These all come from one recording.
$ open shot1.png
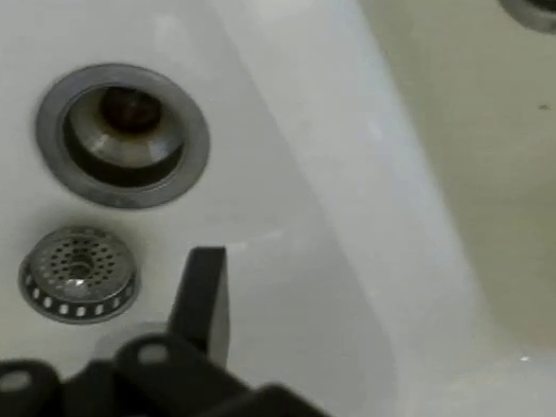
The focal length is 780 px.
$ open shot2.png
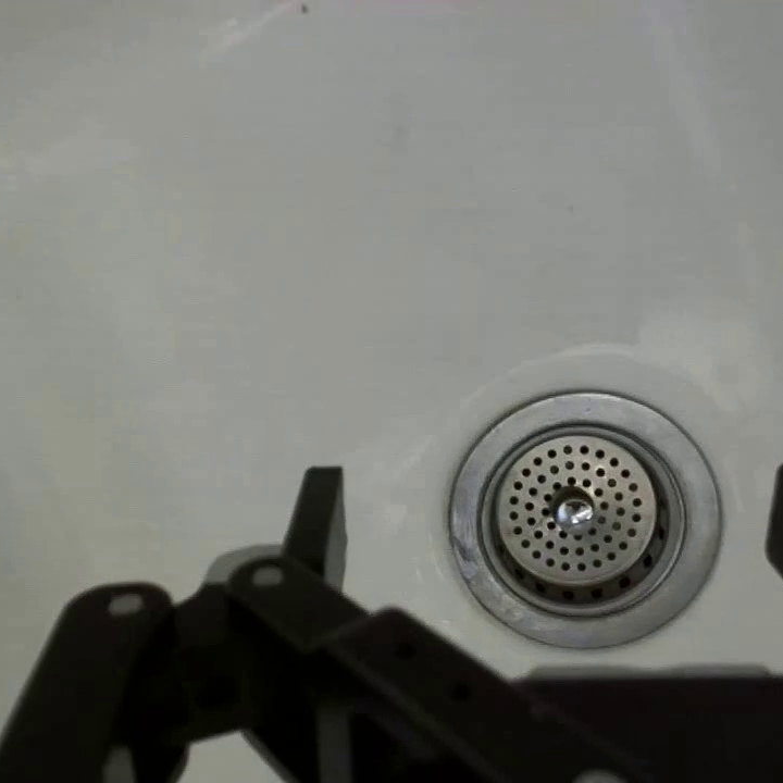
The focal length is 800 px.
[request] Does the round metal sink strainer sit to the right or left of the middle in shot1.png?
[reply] left
